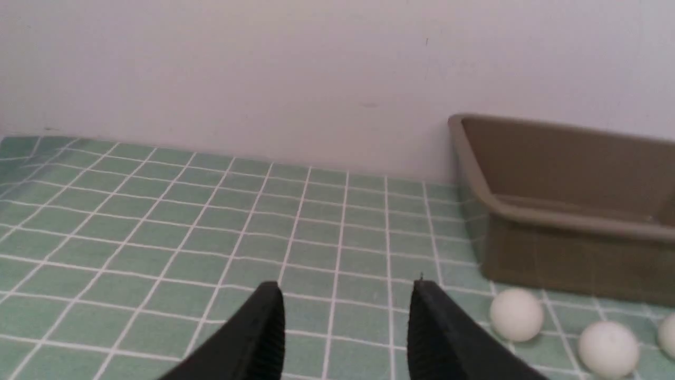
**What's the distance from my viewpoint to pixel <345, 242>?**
Roughly 18.3 in.

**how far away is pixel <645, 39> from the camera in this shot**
19.3 in from the camera.

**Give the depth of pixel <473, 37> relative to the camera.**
Estimated at 19.1 in.

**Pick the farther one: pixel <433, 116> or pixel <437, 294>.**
Pixel <433, 116> is further away.

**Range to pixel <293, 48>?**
I'd estimate 19.8 in.

